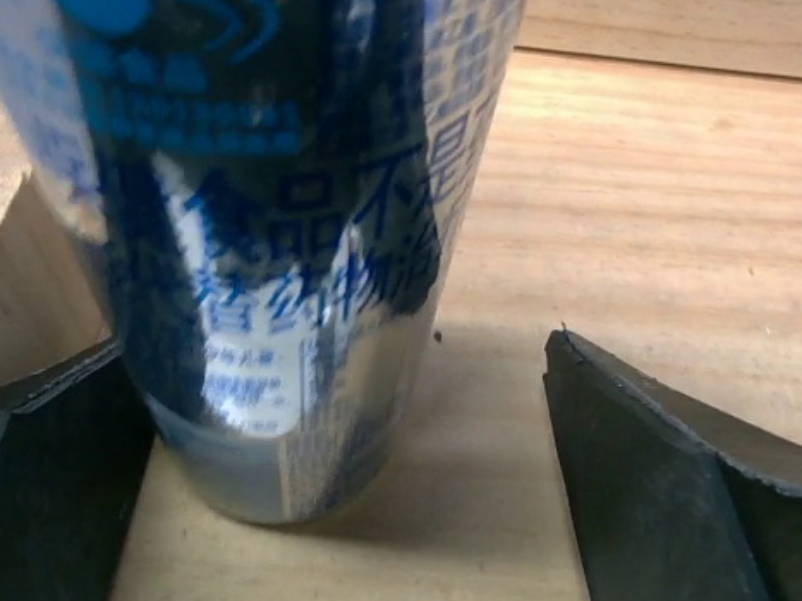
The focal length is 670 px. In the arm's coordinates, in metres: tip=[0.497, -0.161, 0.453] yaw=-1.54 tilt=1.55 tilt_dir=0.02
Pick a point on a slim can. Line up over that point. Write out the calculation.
Slim can: at (243, 45)
Spot straight below the gripper: (350, 366)
Error right in the image ≈ -0.015 m
Error up in the image ≈ -0.038 m (measured parallel to the ground, though from here the point appears above the landing spot)
Image right, in the arm's axes = (cos(yaw), sin(yaw)) = (cos(-1.54), sin(-1.54)) = (0.031, -1.000)
Image up, in the arm's axes = (-sin(yaw), cos(yaw)) = (1.000, 0.031)
Move = error right × image right + error up × image up = -0.015 × (0.031, -1.000) + (-0.038) × (1.000, 0.031) = (-0.038, 0.014) m
Target = tip + move = (0.497, -0.161) + (-0.038, 0.014) = (0.459, -0.147) m
Distance to move = √((-0.038)² + 0.014²) = 0.040 m
Lined up before moving (within 0.02 m)? 0.040 ≥ 0.02, so no
